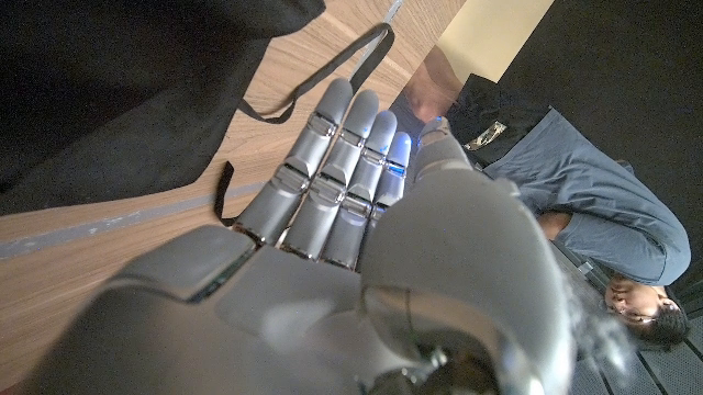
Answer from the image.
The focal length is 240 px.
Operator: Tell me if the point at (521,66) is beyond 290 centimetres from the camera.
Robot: Nope
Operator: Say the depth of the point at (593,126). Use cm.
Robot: 125.9 centimetres
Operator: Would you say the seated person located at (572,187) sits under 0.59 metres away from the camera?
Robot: Nope
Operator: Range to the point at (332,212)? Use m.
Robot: 0.104 metres
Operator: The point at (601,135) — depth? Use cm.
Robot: 124.1 centimetres
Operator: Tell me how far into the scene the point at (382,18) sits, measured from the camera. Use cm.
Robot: 31.3 centimetres
